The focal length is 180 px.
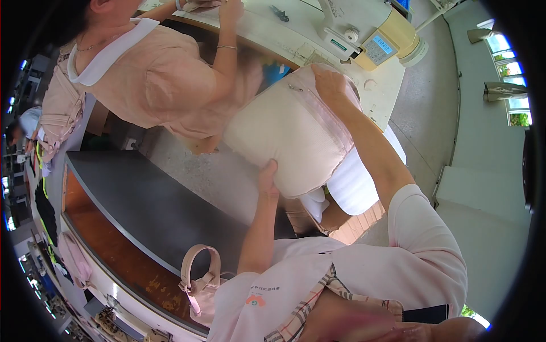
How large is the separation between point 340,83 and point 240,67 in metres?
0.41

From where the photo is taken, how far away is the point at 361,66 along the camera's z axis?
1.452ft

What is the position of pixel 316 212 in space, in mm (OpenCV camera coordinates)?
(243, 224, 880)

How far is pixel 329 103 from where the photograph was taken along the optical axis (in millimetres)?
357

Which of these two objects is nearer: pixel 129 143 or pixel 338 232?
pixel 338 232

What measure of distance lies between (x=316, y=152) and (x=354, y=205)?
0.35 meters

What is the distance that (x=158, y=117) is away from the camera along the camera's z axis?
0.986 feet

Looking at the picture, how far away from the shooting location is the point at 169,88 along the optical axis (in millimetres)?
242

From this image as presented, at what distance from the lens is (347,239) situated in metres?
0.88

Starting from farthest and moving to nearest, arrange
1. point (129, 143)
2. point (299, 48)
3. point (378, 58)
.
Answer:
point (129, 143)
point (299, 48)
point (378, 58)

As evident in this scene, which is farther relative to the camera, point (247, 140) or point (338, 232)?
point (338, 232)

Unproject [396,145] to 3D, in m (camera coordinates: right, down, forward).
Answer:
(0.535, -0.103, 0.591)

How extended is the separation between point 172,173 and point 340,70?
1261 millimetres

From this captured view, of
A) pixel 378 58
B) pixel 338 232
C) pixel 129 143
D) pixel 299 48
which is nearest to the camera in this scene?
pixel 378 58

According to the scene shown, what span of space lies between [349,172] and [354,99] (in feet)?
0.87

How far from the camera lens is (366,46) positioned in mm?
337

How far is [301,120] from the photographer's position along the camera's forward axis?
409mm

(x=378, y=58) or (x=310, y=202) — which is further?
(x=310, y=202)

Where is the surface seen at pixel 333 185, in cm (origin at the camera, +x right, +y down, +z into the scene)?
(22.8, 5.5, 59.7)

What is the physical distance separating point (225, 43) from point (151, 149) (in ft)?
3.87

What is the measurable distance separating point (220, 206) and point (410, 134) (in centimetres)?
183.5

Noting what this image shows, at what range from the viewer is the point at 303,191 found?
0.43 m

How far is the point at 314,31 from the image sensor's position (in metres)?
0.42
